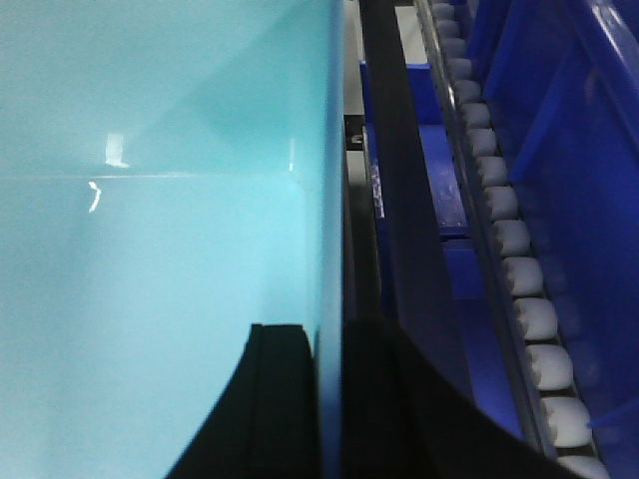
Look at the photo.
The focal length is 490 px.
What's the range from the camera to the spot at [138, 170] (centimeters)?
22.8 cm
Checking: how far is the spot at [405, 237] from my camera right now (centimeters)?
35.8 cm
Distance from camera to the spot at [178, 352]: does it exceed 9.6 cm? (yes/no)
Yes
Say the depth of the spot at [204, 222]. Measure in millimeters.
222 mm
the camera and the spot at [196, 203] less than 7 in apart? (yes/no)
No
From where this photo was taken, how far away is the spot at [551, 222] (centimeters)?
36.0 cm
